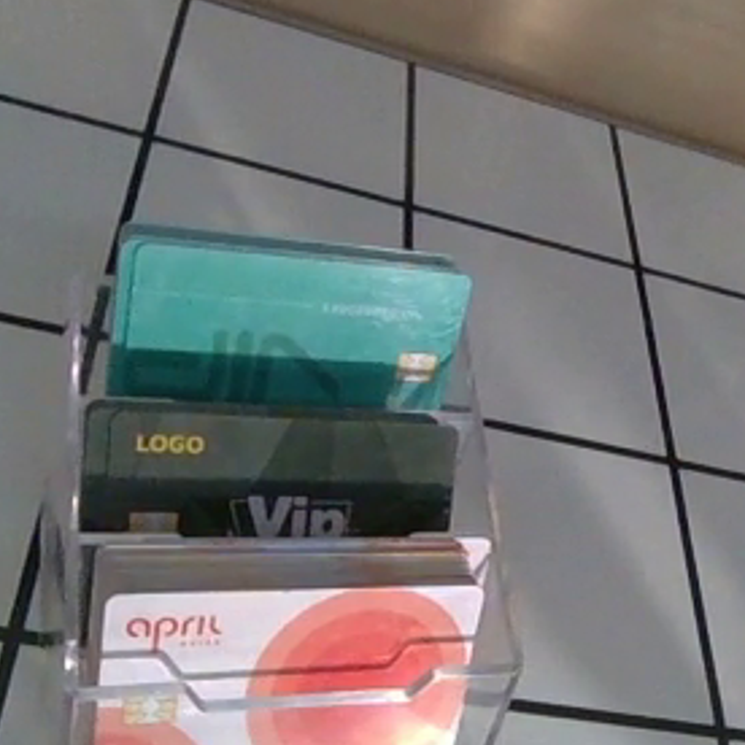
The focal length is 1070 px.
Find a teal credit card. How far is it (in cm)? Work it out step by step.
Position in the image: (222, 317)
Edge pixels: (114, 308), (458, 342)
Size in pixels = √((458 − 114)² + (342 − 308)²) = 346 px
True size ≈ 8.9 cm
Distance = focal length × true size / size in pixels = 1070 × 8.9 / 346 = 27.5 cm
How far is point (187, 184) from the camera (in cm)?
38.0
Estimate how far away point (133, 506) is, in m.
0.243
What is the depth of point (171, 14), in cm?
43.8
